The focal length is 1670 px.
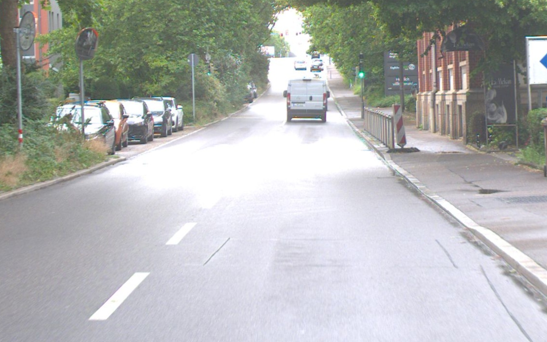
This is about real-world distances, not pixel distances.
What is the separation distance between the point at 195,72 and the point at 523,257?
201 ft

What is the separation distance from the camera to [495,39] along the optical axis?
4184 cm

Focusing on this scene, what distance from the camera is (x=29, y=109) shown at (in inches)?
1437

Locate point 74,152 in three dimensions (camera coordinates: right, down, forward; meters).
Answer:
(-4.19, -0.38, 35.37)

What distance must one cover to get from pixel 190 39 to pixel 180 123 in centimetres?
1495

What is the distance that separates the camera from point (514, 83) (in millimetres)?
41283

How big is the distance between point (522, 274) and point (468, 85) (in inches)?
1571

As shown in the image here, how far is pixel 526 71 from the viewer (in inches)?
1605

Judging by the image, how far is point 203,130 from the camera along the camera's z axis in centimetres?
6562

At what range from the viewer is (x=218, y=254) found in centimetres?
1615

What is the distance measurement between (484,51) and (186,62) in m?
31.7

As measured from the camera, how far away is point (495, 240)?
1785 centimetres

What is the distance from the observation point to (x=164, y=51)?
76286 millimetres

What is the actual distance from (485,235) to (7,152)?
1416 cm

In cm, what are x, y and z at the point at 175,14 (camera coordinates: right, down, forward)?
(-438, -696, 7502)

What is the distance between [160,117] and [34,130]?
2261 centimetres

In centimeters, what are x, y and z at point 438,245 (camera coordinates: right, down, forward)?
(171, 77, 1734)

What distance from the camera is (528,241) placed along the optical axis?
16985 mm
